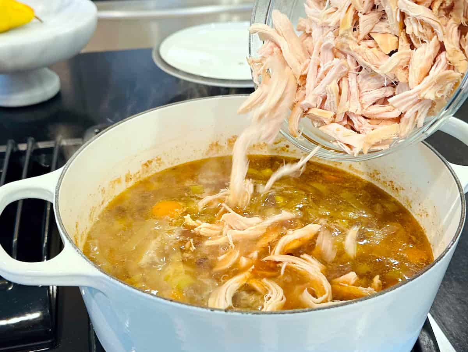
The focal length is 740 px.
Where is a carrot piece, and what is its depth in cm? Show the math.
Pixel: (167, 208)
Opposite edges: (151, 210), (183, 207)
Span in pixels = √((183 - 151)² + (210 - 207)²) = 32 px
Real span ≈ 2.5 cm
Distance = focal length · real span / span in pixels = 740 · 2.5 / 32 = 57.8 cm
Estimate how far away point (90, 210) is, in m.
0.550
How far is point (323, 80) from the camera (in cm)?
49.1
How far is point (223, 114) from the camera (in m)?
0.609
